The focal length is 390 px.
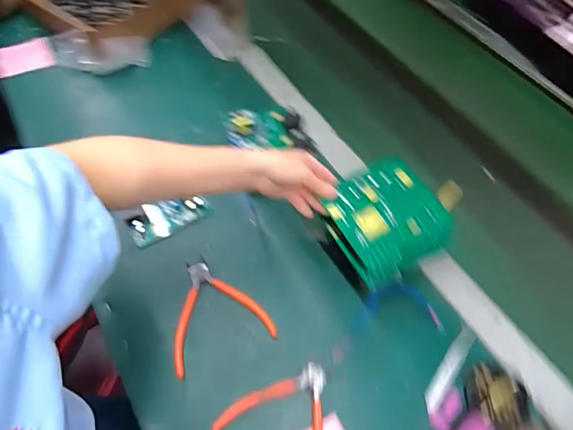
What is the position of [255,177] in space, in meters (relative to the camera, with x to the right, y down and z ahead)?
(-0.034, -0.041, 0.429)

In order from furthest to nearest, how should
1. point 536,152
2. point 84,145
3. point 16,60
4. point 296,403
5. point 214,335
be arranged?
point 536,152, point 16,60, point 214,335, point 296,403, point 84,145

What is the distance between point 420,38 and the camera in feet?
3.120

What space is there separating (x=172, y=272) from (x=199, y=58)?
0.425 meters

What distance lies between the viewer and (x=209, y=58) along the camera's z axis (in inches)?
28.91

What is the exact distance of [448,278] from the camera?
0.527 meters

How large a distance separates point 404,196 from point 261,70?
0.400 m

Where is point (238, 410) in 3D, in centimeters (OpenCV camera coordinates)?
(-5.3, 21.6, 43.4)

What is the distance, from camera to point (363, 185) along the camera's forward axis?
486mm

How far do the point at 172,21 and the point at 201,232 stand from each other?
448 mm

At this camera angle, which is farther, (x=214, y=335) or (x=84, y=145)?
(x=214, y=335)

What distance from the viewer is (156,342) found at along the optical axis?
0.477m

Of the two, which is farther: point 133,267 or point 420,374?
point 133,267

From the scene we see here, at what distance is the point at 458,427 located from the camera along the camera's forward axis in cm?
43.5

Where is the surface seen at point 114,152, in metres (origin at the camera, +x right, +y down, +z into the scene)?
(-0.172, -0.062, 0.393)

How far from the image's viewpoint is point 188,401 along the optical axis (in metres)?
0.437

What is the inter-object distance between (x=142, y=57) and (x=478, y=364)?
2.332 feet

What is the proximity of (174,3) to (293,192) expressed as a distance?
0.525 meters

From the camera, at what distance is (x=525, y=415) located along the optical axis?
0.434m

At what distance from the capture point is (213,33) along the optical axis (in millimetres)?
739

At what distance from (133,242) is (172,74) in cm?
35.9

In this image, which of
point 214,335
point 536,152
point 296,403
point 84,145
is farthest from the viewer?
point 536,152
